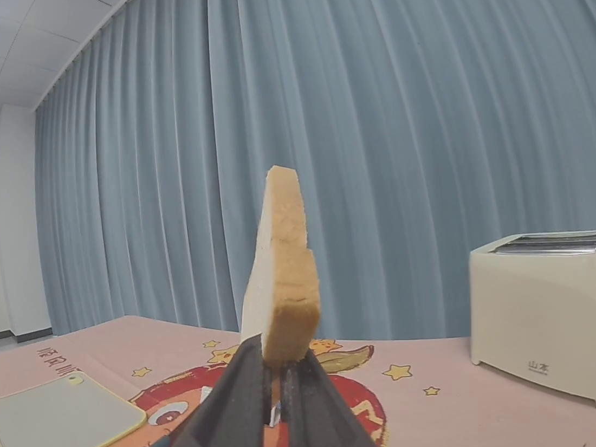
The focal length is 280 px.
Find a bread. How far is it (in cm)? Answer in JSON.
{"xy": [283, 279], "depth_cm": 7.4}
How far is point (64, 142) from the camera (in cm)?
225.9
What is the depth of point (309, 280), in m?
0.075
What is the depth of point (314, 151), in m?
1.010
